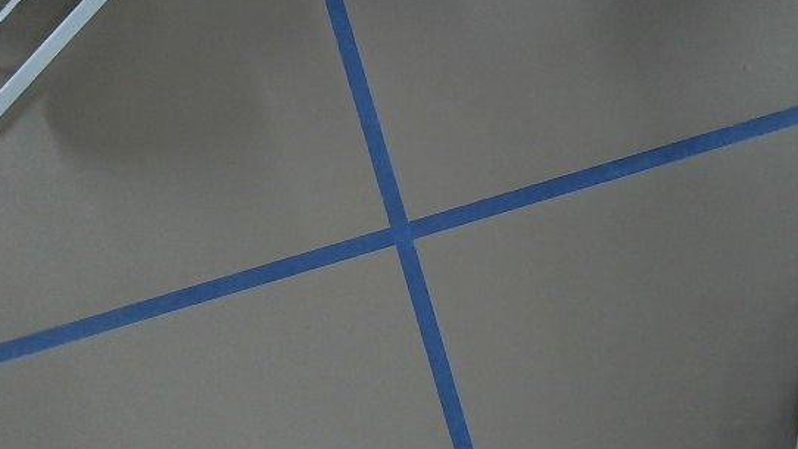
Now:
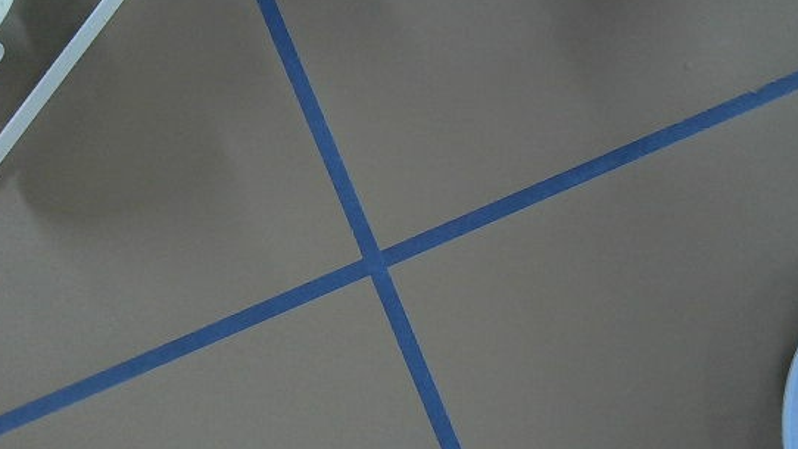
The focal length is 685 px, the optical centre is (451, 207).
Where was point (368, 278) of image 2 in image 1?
[393, 248]
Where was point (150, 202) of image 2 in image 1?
[179, 144]
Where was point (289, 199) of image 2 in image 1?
[321, 157]
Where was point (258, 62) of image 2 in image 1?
[304, 12]
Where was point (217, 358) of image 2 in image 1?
[230, 310]
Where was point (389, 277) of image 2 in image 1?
[414, 249]
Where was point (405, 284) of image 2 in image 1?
[430, 259]
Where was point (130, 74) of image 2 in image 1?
[170, 8]
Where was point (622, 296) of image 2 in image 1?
[649, 297]
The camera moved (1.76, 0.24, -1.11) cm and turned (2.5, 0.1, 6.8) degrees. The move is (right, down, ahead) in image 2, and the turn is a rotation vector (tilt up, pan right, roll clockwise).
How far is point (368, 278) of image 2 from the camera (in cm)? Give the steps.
Same point in image 1: (393, 248)
Lens distortion: small
With the camera's turn undone = (393, 248) rotated by (-2.5, -0.1, -6.8) degrees = (399, 285)
Disparity in x = 399 - 368 = 31 px
Pixels from centre = 399 - 451 = -52 px
Depth = (focal length * move right - pixels from centre * move ahead) / disparity = (685 * 1.76 - (-52) * (-1.11)) / 31 = (1205.6 - 57.72) / 31 = 1147.88 / 31 = 37.0 cm
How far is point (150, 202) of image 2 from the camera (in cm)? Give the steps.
Same point in image 1: (179, 144)
Lens distortion: small
With the camera's turn undone = (179, 144) rotated by (-2.5, -0.1, -6.8) degrees = (174, 207)
Disparity in x = 174 - 150 = 24 px
Pixels from centre = 174 - 451 = -277 px
Depth = (focal length * move right - pixels from centre * move ahead) / disparity = (685 * 1.76 - (-277) * (-1.11)) / 24 = (1205.6 - 307.47) / 24 = 898.13 / 24 = 37.4 cm
